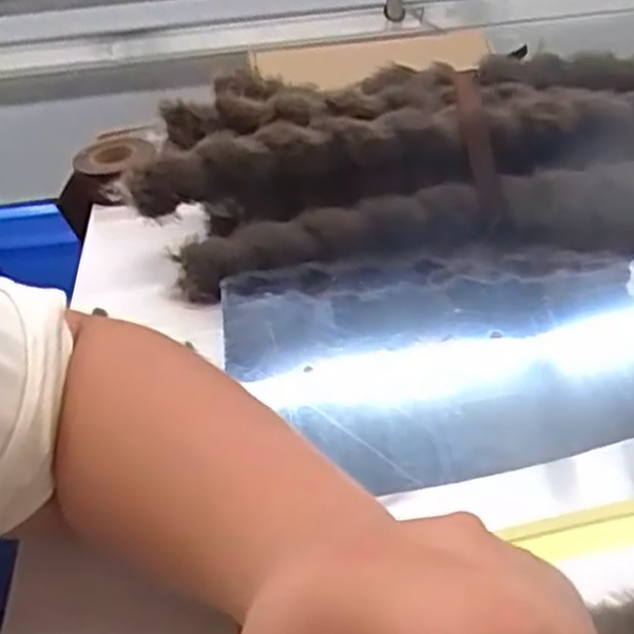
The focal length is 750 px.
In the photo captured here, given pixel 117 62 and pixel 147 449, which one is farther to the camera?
pixel 117 62

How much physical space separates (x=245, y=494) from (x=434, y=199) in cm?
36.6

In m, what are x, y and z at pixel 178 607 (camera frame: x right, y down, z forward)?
(-0.065, 0.139, 0.363)

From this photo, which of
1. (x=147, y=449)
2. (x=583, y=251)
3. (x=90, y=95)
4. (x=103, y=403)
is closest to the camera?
(x=147, y=449)

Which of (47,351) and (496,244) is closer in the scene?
(47,351)

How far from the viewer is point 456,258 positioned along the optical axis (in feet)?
1.938

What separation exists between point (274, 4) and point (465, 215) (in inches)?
30.25

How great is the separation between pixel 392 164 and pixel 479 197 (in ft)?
0.228

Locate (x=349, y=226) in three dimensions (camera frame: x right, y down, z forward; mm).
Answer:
(27, -67, 580)

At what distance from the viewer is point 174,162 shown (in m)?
0.597

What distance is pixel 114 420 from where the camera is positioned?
12.96 inches

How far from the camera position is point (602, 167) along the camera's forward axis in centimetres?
55.4

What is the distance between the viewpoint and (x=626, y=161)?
551 millimetres

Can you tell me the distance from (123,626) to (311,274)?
0.296m

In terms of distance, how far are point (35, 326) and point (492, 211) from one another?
0.341 metres

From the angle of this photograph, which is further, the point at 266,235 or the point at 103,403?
the point at 266,235

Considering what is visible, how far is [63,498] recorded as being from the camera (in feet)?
1.187

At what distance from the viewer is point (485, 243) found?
58.1cm

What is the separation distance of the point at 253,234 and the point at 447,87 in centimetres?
18.9

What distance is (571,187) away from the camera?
1.832 feet

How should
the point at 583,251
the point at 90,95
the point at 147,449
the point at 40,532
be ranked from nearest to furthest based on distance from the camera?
the point at 147,449 < the point at 40,532 < the point at 583,251 < the point at 90,95

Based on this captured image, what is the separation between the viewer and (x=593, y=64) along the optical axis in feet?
2.112

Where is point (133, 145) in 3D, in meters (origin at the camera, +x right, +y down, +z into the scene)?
(-0.165, -0.156, 0.754)
